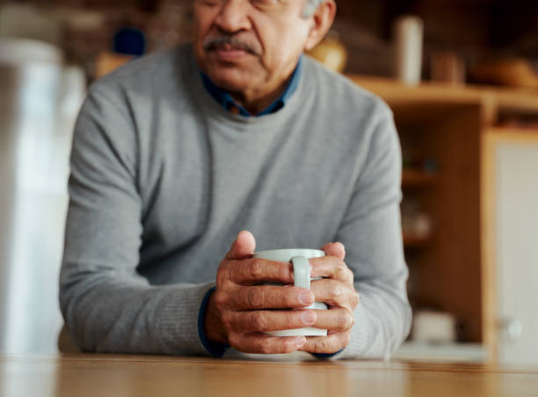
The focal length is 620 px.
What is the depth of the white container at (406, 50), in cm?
286.5
